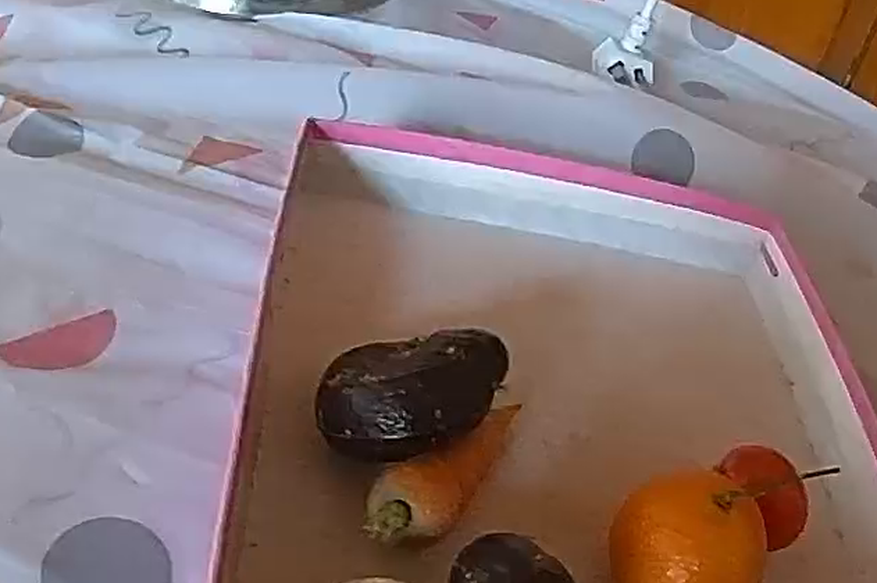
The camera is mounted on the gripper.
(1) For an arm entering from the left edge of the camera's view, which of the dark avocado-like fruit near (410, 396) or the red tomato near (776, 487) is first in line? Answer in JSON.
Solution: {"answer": "the dark avocado-like fruit"}
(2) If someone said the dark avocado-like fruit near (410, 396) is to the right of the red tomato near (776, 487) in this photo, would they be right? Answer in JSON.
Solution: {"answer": "no"}
